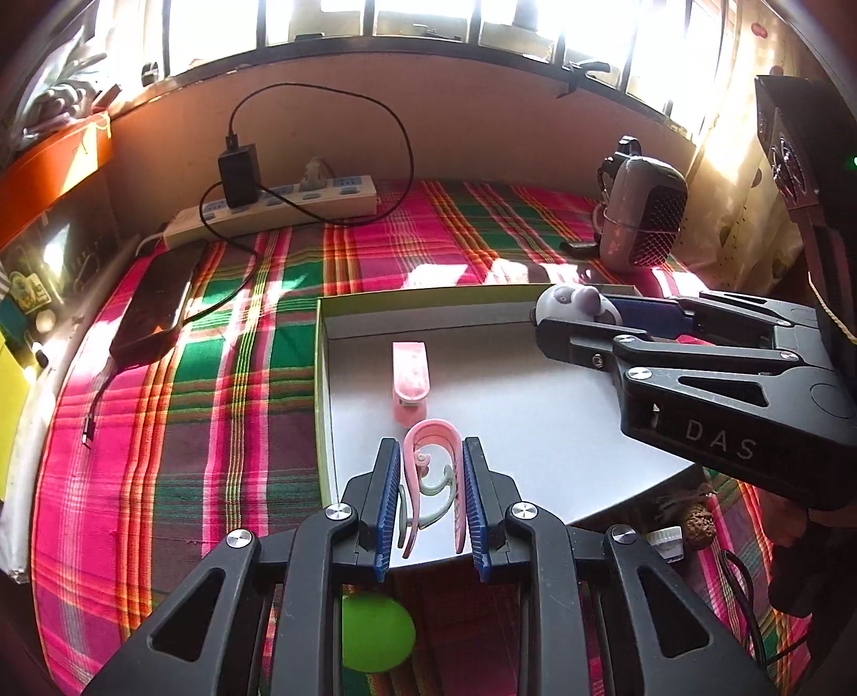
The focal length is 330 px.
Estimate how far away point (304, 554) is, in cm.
6.1
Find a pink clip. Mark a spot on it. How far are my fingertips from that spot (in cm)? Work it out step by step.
Where the fingertips would meet: pixel (427, 450), depth ≈ 13.1 cm
Pink clip: pixel (408, 356), depth ≈ 17.4 cm
Forward = object depth - fingertip depth = 17.4 - 13.1 = 4.3 cm
Right of the fingertips ≈ -1.0 cm
Down from the fingertips ≈ -3.9 cm
Distance = √(forward² + right² + down²) = √(4.3² + (-1.0)² + (-3.9)²) = 5.9 cm
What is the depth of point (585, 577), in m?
0.062
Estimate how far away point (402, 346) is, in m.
0.179
